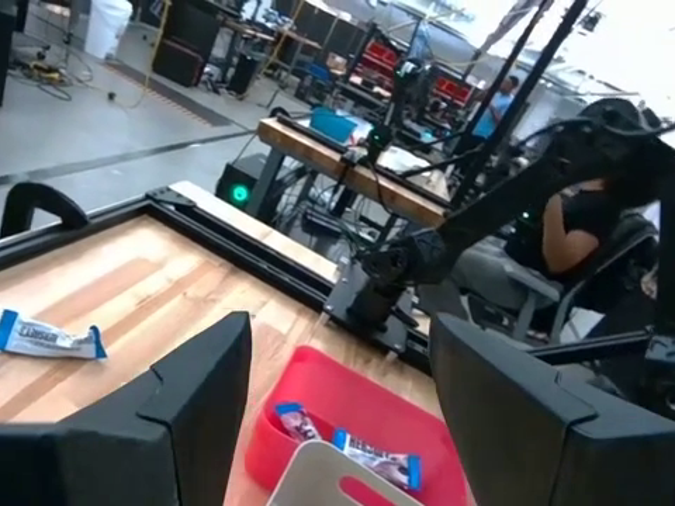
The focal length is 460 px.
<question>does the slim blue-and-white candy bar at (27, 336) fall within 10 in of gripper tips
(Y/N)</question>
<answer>N</answer>
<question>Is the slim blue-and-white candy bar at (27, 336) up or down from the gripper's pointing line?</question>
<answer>down</answer>
